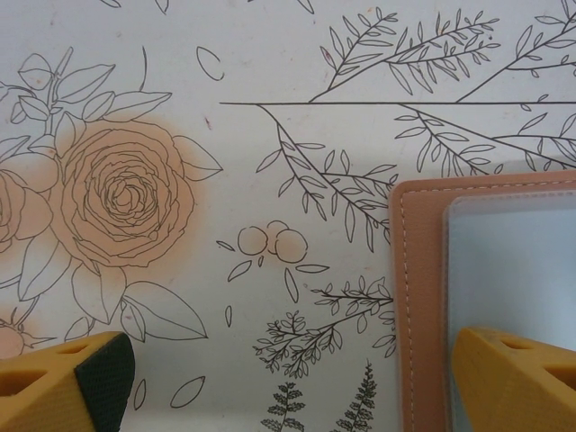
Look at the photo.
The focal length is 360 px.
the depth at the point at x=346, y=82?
9.6 cm
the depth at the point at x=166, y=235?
9.8 cm
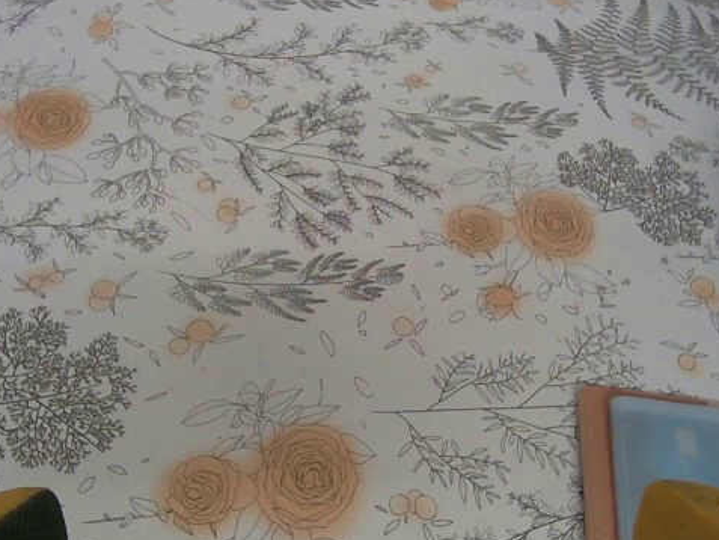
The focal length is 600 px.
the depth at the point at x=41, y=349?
24.5 cm
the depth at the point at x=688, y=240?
30.8 cm
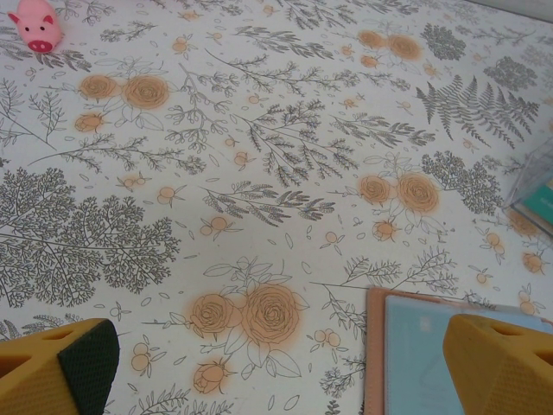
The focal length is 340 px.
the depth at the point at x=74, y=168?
26.2 cm
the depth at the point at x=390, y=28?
40.5 cm
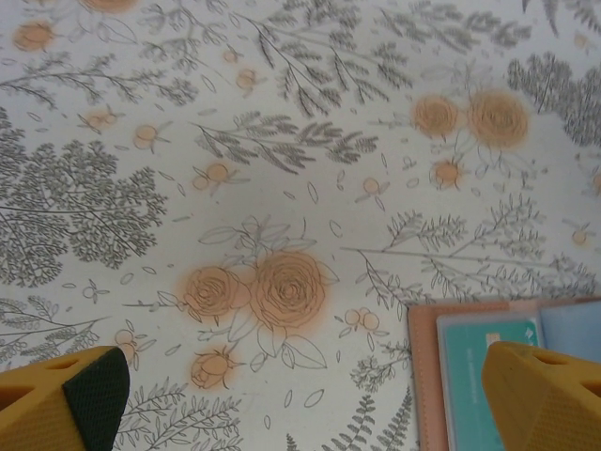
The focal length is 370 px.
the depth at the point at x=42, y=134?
20.8 cm
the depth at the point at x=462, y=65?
24.3 cm
